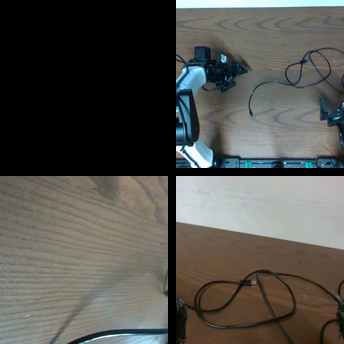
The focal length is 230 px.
The depth of the spot at pixel <8, 308> is 5.0 in.
The distance between the lens and the spot at pixel <158, 340> is 16.9 in.
For the spot at pixel <106, 192> versus the spot at pixel <96, 304>, closer to the camera is the spot at pixel <106, 192>.
The range from the camera to the spot at pixel <53, 322> is 6.4 in.
In camera coordinates, the spot at pixel <33, 279> has a depth of 5.1 in.
The straight-line distance between the spot at pixel <158, 340> and the spot at pixel <167, 305> is 4.1 in.
